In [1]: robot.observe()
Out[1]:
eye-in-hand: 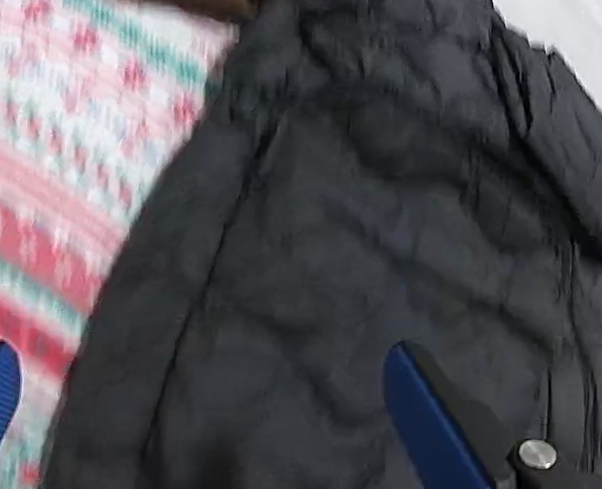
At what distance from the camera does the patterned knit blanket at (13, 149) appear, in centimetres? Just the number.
17.2
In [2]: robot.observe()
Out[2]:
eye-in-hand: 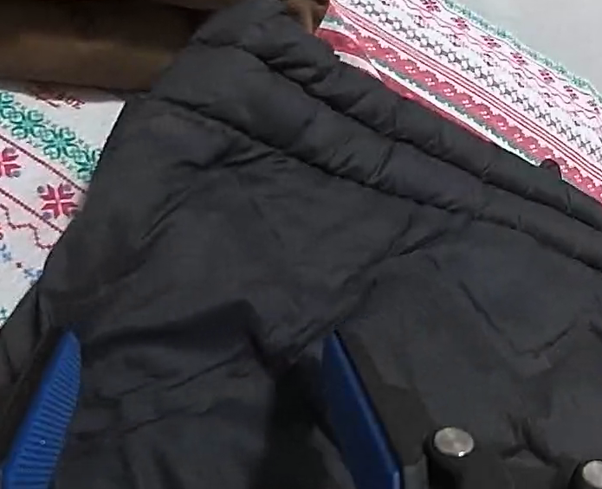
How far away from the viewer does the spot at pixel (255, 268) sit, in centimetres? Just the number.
15.4
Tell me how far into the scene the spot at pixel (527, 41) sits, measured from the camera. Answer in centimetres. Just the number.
44.0
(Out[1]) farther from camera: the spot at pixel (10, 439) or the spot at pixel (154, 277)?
spot at pixel (154, 277)
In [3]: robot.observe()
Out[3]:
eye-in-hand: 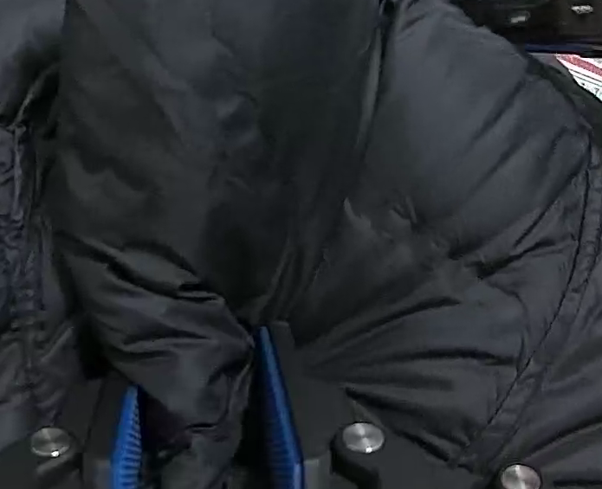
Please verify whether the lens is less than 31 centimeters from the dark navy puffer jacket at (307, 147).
yes
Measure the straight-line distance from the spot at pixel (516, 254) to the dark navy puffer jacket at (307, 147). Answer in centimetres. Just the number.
7.6
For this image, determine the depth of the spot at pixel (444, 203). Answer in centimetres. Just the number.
15.4
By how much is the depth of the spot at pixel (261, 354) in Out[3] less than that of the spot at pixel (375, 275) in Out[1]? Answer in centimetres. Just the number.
10.8
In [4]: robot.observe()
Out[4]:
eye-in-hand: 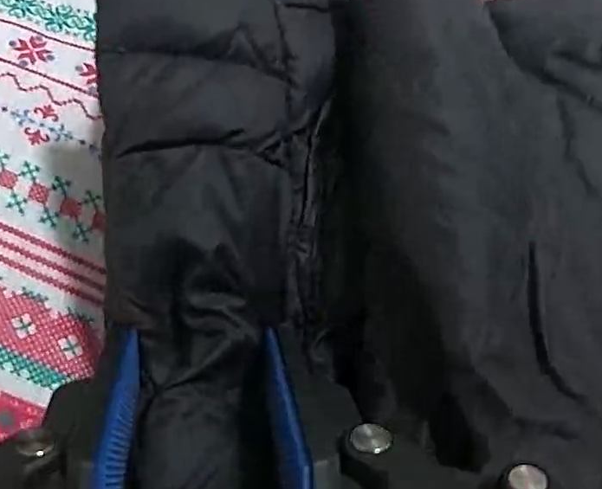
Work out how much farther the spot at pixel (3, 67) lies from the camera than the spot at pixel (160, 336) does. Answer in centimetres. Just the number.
6.5
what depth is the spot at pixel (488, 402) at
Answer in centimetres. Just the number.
11.5
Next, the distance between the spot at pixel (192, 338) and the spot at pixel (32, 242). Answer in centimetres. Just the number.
7.8
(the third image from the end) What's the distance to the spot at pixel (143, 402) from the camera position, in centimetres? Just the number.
13.1
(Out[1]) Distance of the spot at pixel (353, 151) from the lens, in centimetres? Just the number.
24.0
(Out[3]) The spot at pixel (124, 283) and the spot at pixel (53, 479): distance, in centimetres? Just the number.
5.1
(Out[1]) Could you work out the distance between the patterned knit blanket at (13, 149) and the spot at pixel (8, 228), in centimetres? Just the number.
3.3
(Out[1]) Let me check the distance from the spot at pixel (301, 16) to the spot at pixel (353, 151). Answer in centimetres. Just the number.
7.6
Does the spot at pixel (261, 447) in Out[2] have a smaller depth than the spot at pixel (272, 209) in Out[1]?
yes
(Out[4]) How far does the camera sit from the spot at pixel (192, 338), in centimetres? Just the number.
11.3
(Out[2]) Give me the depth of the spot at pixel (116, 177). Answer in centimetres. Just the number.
14.4
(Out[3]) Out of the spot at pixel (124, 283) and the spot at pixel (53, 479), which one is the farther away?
spot at pixel (124, 283)
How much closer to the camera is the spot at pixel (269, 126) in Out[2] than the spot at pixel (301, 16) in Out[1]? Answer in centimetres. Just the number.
8.0
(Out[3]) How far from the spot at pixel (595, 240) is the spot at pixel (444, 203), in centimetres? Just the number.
6.2
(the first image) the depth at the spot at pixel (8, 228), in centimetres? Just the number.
16.0
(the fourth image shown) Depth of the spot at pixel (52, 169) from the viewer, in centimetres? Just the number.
16.9
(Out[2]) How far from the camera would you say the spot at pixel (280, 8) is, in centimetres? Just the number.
18.6
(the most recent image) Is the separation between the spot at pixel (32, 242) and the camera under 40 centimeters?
yes
